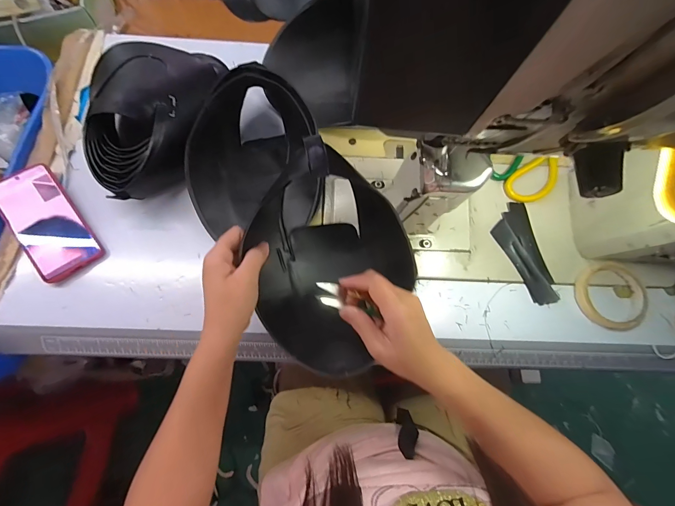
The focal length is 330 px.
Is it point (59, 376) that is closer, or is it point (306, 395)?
point (306, 395)

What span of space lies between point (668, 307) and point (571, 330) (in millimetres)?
141

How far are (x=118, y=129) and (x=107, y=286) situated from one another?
246mm

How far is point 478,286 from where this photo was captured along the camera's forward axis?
1.517 feet

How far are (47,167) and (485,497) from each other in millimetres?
667

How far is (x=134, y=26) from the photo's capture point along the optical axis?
2.289 feet

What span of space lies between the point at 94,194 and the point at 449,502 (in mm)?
581

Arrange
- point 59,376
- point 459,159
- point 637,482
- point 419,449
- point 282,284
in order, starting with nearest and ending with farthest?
point 459,159
point 282,284
point 419,449
point 59,376
point 637,482

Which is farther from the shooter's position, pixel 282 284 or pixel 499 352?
pixel 499 352

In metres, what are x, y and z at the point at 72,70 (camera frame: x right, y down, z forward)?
(-0.438, -0.303, 0.553)

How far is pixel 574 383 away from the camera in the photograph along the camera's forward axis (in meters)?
1.167

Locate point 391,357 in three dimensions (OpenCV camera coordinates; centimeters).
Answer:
(5.1, 9.7, 31.1)

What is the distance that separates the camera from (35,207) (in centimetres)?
46.2

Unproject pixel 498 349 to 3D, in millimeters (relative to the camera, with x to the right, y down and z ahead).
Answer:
(214, 128, 445)

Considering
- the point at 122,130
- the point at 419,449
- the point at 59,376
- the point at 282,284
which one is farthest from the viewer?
the point at 59,376

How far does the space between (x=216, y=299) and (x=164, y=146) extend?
0.254 m

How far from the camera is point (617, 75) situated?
0.140 meters

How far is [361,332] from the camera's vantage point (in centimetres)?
31.7

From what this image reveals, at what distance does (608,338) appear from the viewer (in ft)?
1.470

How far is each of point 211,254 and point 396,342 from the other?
0.642 feet

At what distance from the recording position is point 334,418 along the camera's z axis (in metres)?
0.515

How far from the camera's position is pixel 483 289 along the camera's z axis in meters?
0.461
